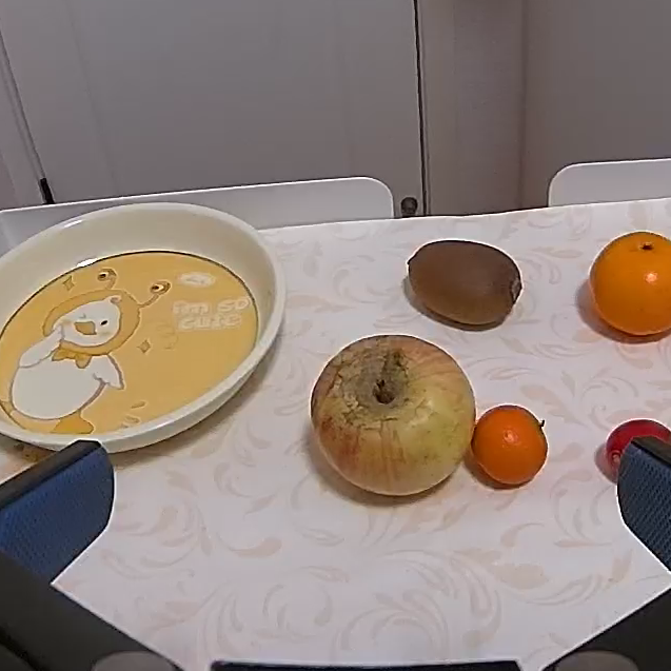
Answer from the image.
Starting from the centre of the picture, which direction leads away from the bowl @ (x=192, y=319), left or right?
Right.
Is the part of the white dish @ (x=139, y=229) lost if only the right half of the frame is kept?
Yes.
